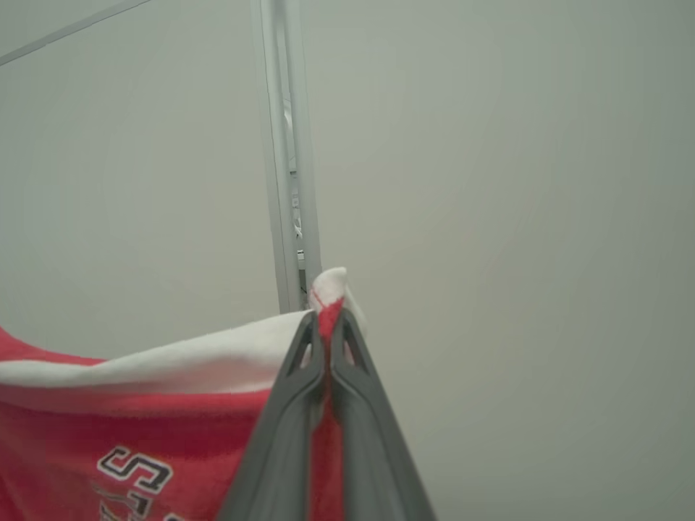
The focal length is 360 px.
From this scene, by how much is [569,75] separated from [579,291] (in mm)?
256

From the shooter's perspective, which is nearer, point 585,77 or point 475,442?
point 585,77

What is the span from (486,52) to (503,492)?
0.600 m

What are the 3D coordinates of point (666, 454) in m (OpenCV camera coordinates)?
(0.414, 0.250, 0.455)

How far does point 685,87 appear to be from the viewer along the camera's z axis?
0.414 metres

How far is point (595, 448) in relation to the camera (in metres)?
0.480

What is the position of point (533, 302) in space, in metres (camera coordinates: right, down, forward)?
(0.239, 0.056, 0.478)

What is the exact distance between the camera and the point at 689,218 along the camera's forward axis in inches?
16.79

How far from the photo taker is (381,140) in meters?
0.495

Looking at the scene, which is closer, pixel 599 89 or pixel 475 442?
pixel 599 89

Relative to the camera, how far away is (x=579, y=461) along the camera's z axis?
1.593 ft

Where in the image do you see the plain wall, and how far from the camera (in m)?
[548,217], 0.461 m

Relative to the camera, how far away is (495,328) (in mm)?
493

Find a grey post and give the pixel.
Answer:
[274, 159]

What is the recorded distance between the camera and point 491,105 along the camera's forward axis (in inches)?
18.17

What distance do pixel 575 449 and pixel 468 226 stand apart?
34.3 cm

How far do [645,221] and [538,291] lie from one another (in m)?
0.139

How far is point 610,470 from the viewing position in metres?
0.475
